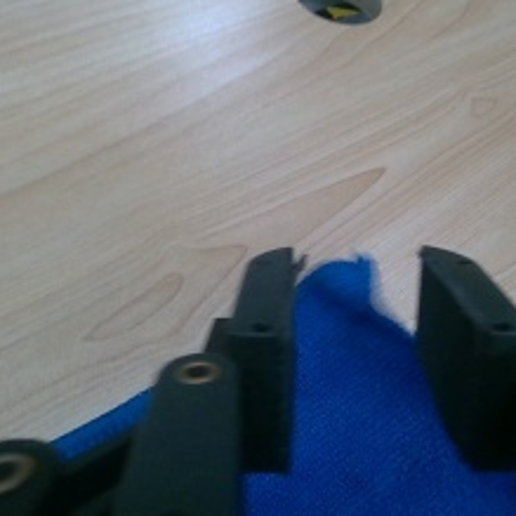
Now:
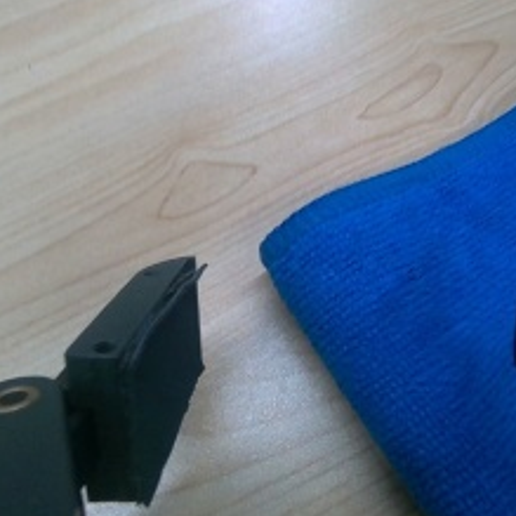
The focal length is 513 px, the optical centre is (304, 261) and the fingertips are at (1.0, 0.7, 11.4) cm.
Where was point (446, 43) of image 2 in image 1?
[195, 248]
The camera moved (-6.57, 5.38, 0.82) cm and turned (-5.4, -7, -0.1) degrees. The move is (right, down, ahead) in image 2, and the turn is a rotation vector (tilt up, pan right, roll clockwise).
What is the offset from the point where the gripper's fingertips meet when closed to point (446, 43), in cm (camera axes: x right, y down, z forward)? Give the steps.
In image 1: (195, 248)
Lens distortion: small
Corrected for the turn = (195, 248) rotated by (5.4, 7, 0.1) degrees = (259, 200)
Parallax in x = 259 - 446 = -187 px
Pixels from centre = 259 - 304 = -45 px
Depth = (focal length · move right - pixels from centre · move ahead) / parallax = (513 · (-6.57) - (-45) · 0.82) / (-187) = (-3370.41 - (-36.9)) / (-187) = -3333.51 / (-187) = 17.8 cm
Right of the camera = (x - centre x) · depth / focal length = (446 - 304) · 17.8 / 513 = 4.9 cm
Down from the camera = (y - centre y) · depth / focal length = (43 - 261) · 17.8 / 513 = -7.6 cm
From the fingertips = (right, down, depth) - fingertips = (4.9, -7.6, 17.8) - (1.0, 0.7, 11.4) = (3.9, -8.3, 6.4) cm
Is that point where the fingertips would close? no
